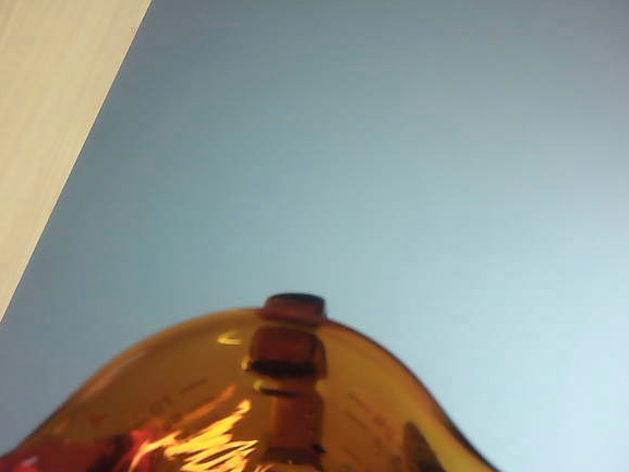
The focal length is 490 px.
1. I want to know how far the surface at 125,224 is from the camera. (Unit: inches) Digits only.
19.8
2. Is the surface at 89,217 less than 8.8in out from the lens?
No.
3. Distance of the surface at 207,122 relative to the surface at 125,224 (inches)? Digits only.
5.2
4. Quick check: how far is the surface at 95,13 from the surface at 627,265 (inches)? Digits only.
22.6
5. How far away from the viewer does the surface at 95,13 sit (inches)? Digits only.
17.4
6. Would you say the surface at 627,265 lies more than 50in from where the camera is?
No.
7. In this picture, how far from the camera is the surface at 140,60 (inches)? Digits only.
20.6
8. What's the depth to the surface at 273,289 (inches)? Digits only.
19.8
